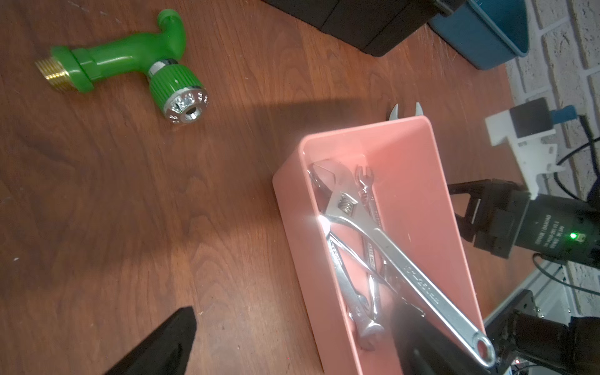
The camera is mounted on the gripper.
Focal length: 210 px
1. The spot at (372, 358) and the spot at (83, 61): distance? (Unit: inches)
Close to 14.4 inches.
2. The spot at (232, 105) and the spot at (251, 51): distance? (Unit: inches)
Close to 2.5 inches.
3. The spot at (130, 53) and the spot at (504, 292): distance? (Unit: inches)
Close to 25.4 inches.
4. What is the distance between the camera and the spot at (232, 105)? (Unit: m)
0.212 metres, roughly.
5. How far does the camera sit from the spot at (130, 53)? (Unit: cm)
Roughly 15.6 centimetres from the viewpoint.
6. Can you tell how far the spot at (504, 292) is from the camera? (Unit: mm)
Approximately 404 millimetres.
